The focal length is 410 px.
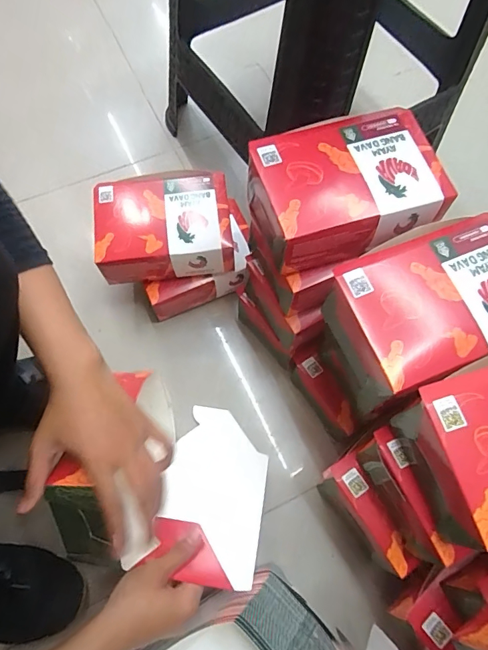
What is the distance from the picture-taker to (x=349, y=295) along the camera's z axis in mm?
354

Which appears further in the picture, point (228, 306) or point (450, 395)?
point (228, 306)

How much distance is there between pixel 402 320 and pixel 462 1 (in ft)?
1.83

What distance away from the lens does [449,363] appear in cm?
33.6

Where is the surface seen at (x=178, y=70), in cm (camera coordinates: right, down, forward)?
(-9.6, -37.4, 62.5)

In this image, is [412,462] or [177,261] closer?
[412,462]

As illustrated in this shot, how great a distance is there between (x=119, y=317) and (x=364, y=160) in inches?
15.43

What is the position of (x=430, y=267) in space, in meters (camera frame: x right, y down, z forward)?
(0.163, -0.050, 0.364)

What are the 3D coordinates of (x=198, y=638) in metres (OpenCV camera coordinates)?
(-0.052, 0.358, 0.454)

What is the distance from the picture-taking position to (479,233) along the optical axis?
1.234 feet

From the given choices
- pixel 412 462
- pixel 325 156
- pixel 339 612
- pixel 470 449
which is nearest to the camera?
pixel 470 449

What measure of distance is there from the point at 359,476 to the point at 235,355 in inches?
10.24

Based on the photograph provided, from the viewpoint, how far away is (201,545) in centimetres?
40.6

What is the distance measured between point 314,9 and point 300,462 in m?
0.51

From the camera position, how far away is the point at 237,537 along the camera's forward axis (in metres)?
0.44

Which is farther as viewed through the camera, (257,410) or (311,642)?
(257,410)

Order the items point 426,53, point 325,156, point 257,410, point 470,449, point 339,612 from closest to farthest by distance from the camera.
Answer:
point 470,449, point 325,156, point 339,612, point 257,410, point 426,53

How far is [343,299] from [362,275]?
0.03m

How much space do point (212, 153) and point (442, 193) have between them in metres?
0.47

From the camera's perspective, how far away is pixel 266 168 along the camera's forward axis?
15.85 inches

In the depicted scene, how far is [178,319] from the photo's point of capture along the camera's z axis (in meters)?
0.62

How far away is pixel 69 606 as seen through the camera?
17.22 inches

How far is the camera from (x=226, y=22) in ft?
2.25
